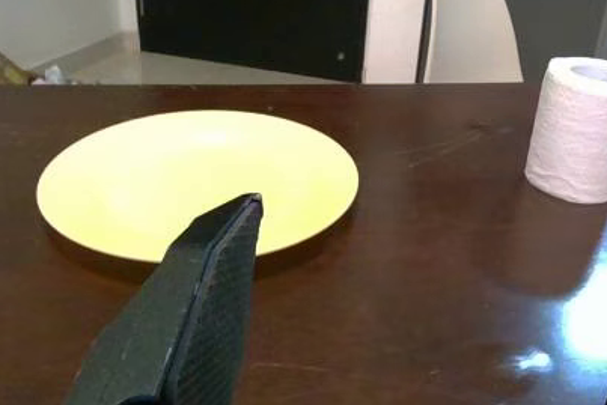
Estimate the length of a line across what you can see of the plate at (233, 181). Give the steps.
True span ≈ 21.1 cm
Endpoints: (36, 198), (356, 171)
Span in pixels = √((356 − 36)² + (198 − 171)²) = 321 px
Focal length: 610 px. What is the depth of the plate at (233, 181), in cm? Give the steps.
Depth = focal length × true span / span in pixels = 610 × 21.1 / 321 = 40.1 cm
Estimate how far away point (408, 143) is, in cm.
54.5
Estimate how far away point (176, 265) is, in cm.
7.9
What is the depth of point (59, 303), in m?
0.321
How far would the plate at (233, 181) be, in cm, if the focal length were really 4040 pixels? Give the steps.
Depth = focal length × true span / span in pixels = 4040 × 21.1 / 321 = 265.6 cm
